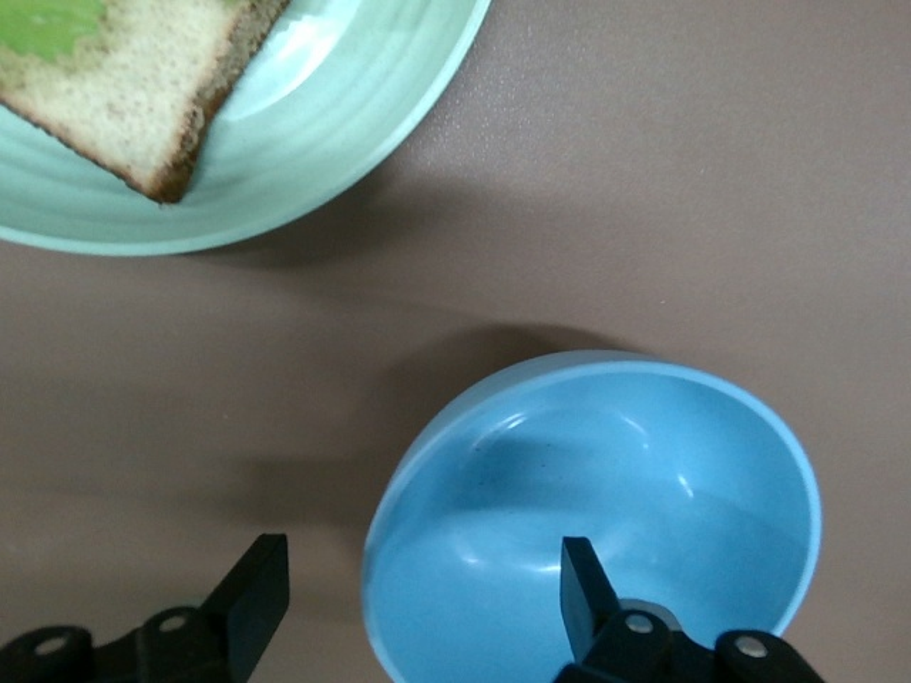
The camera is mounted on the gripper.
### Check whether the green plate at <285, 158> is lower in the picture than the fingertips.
no

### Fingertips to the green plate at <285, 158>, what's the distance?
~12.3cm

